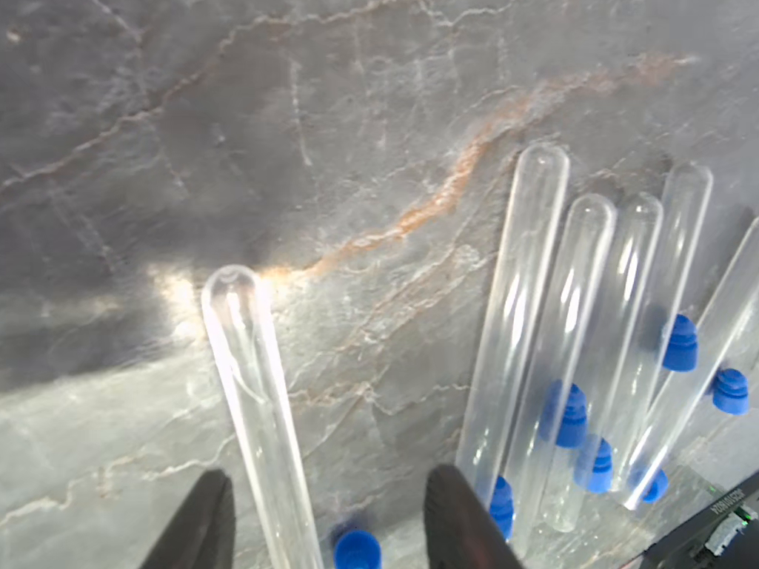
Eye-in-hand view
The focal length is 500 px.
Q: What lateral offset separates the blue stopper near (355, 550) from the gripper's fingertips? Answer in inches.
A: right: 0.5 in
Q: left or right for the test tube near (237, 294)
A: left
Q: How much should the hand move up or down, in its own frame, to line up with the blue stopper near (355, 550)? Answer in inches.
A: down: 3.0 in
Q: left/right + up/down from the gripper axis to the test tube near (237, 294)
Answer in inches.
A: left: 0.7 in / up: 0.9 in
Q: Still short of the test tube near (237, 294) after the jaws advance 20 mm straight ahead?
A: yes
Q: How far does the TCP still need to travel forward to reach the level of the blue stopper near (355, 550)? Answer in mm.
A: roughly 36 mm
